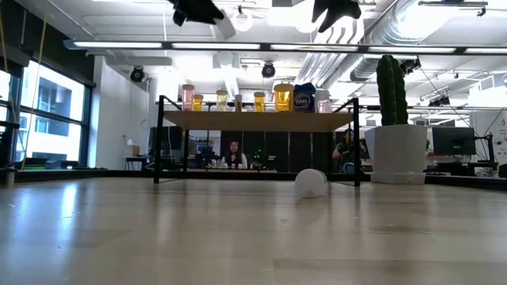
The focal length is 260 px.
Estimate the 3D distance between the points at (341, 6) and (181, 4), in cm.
35.7
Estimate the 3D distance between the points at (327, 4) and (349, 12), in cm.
8.0
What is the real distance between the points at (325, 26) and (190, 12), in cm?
30.9
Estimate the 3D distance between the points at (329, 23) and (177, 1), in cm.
32.8
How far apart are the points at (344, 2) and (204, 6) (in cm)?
30.2
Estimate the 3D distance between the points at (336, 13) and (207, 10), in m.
0.28
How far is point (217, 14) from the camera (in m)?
0.59
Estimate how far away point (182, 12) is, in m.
0.60
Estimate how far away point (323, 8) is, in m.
0.52
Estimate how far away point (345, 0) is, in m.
0.56
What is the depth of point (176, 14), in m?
0.62
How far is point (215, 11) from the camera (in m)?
0.58
